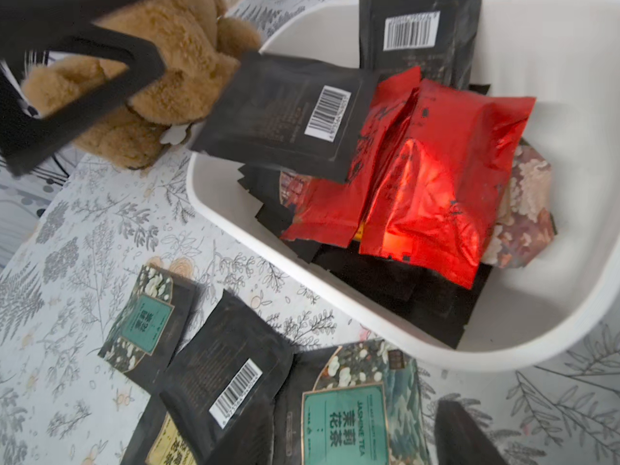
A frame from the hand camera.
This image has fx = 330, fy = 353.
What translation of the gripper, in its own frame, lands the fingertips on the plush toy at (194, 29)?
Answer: Left 142 mm, up 110 mm and forward 265 mm.
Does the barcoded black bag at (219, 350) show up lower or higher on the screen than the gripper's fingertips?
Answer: Higher.
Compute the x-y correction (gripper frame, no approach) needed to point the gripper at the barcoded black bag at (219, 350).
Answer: Left 91 mm and down 76 mm.
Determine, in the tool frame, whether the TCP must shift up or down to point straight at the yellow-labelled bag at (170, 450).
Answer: Down.
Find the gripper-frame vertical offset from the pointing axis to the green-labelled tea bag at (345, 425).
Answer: Down 70 mm.
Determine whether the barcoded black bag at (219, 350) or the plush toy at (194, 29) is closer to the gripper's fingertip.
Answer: The barcoded black bag.
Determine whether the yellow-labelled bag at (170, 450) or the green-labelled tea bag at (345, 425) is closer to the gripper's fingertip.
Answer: The green-labelled tea bag.
